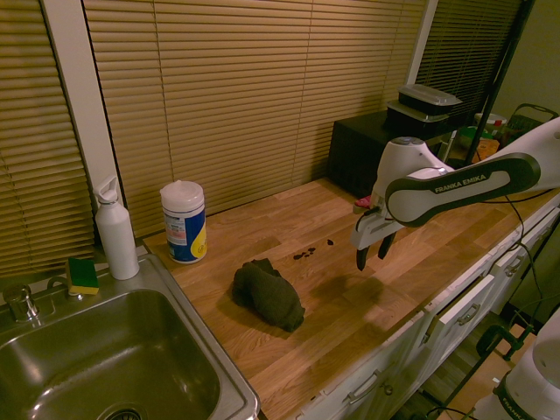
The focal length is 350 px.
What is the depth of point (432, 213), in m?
0.627
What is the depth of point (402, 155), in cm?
71.9
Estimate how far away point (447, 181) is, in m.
0.594
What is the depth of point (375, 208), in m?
0.800
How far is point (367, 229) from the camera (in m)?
0.788
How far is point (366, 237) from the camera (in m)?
0.802
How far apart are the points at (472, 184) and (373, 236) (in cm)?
28.8
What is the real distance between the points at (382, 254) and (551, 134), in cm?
50.1
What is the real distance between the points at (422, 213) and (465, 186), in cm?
8.9
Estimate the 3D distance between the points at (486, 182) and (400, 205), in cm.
14.6
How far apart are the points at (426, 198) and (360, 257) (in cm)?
29.7
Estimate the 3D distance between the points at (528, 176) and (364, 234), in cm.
34.1
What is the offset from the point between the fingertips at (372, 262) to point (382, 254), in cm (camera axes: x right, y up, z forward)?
3.2, 1.9, 1.5
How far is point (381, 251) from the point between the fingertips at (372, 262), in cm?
4.2
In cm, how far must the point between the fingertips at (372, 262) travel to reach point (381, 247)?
4.9
